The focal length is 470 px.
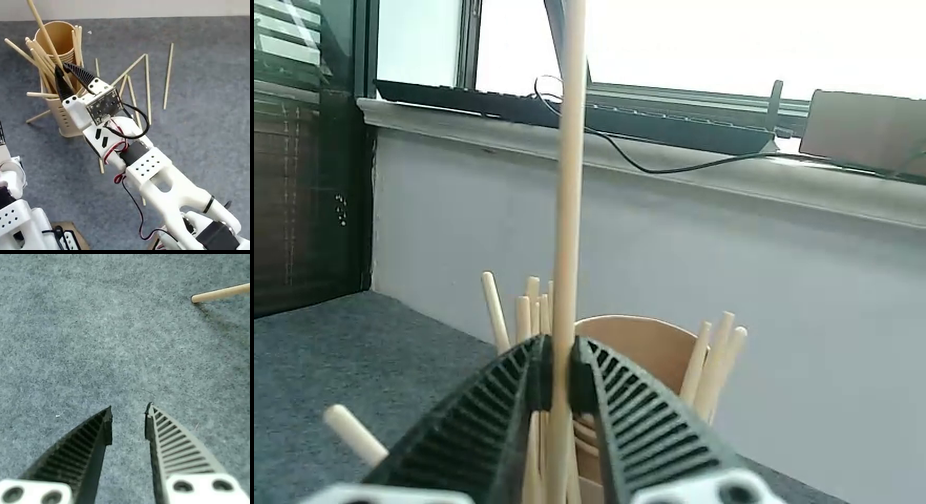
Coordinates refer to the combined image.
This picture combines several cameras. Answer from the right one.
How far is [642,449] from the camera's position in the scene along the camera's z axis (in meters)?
0.09

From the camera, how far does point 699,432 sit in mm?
90

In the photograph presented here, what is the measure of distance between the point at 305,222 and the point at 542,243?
34.8 centimetres

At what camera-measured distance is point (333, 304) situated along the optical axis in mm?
692

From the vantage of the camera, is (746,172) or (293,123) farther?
(293,123)

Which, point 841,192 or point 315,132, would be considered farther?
point 315,132

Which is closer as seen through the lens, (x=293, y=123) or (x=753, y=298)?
(x=753, y=298)

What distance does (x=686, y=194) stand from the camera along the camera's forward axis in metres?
0.51

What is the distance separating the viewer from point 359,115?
711 mm

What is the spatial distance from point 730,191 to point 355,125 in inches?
22.27

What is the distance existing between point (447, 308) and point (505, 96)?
33.7 cm

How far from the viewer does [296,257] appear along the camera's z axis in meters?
0.67

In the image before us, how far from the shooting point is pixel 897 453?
0.44 meters

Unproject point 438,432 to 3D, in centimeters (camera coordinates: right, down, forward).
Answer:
(-3.1, 3.4, 8.9)

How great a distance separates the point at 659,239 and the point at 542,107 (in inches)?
8.42

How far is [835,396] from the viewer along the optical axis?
45.9cm

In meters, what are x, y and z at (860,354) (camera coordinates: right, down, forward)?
(0.235, 0.096, 0.441)

